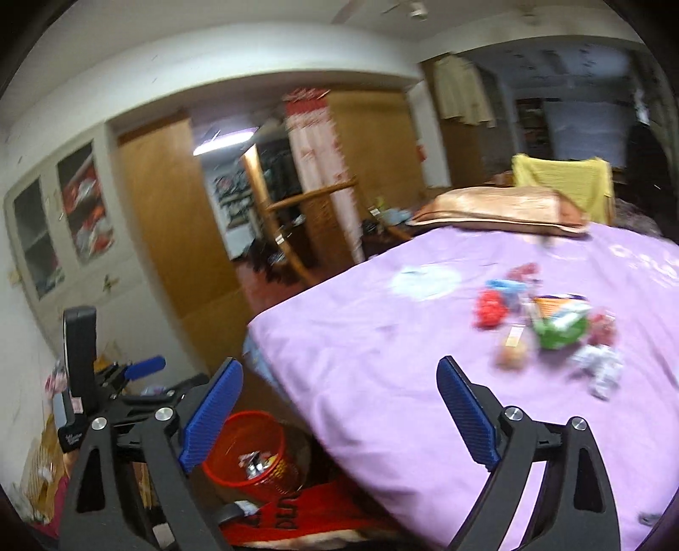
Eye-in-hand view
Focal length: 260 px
Input: Is the spot at (334,357) or the spot at (389,220) the nearer one? Tell me briefly.
Output: Looks like the spot at (334,357).
Input: Find the depth of the spot at (518,402). A rough figure will do. Answer in a sentence.
Output: It's roughly 22cm from the lens.
Input: Estimate how far from the lens the spot at (416,157) is. A rough figure will do. Tell me briefly.
Output: Depth: 245cm.
Input: depth from camera for the spot at (389,441)
A rough figure will do. Tell me briefly.
Output: About 23cm.
Input: Distance, the spot at (479,272) to the spot at (518,402)? A rough figure will do. Answer in a sentence.
Output: That's roughly 33cm.
Input: Tell me how far into the scene the spot at (356,117) sits, measured from the camera. A rough figure will do. Answer in a sentence.
Output: That's 196cm.
Input: What distance separates the spot at (389,220) from the spot at (356,117)? A rough figure will do. Tell me briefly.
Output: Straight line: 102cm.
Input: Can you tell how far the spot at (479,272) is from the camera? A rough figure will do. Answer in a sentence.
Output: The spot at (479,272) sits about 49cm away.
